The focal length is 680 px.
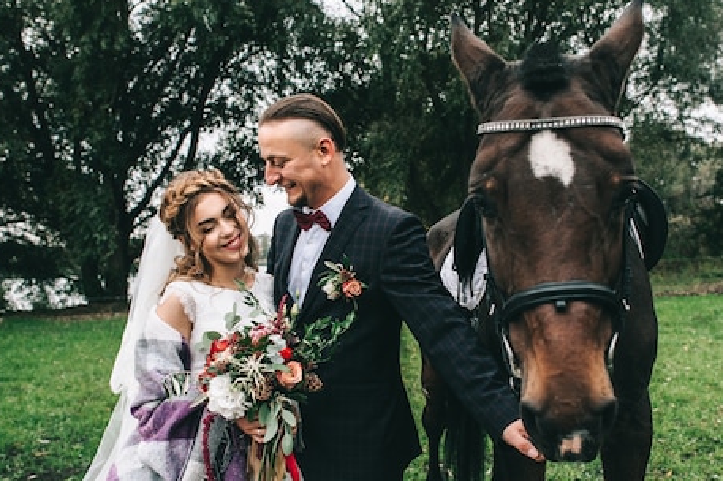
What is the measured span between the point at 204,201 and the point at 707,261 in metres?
24.5

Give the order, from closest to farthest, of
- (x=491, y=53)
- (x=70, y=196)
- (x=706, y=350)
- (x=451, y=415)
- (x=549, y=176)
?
1. (x=549, y=176)
2. (x=491, y=53)
3. (x=451, y=415)
4. (x=706, y=350)
5. (x=70, y=196)

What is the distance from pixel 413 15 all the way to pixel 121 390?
16.8m

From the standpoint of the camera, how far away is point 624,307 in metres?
2.30

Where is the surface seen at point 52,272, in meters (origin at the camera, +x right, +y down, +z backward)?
(-11.56, 1.23, -26.07)

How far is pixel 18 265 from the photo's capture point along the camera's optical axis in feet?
84.1

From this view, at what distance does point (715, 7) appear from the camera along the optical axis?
67.0ft

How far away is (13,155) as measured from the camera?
18633 millimetres

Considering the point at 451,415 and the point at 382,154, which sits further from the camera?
the point at 382,154

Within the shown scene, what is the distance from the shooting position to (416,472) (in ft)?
19.7

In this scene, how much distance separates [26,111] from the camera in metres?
20.4

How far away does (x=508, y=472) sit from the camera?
2.87 meters

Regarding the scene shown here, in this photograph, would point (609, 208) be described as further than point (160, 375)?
No

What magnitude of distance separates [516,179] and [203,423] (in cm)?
143

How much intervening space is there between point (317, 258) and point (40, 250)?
2561 centimetres

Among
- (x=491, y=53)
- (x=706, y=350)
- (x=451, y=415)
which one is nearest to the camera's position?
(x=491, y=53)

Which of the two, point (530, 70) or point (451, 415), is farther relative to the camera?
point (451, 415)

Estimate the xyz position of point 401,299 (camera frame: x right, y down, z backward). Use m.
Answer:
(0.15, 0.23, -2.57)

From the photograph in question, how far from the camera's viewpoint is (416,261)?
8.60ft

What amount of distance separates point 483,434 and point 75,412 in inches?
220

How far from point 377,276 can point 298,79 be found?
19.5m

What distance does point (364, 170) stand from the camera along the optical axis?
2055cm

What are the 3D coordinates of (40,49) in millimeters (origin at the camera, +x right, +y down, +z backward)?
(-9528, -5662, -20826)
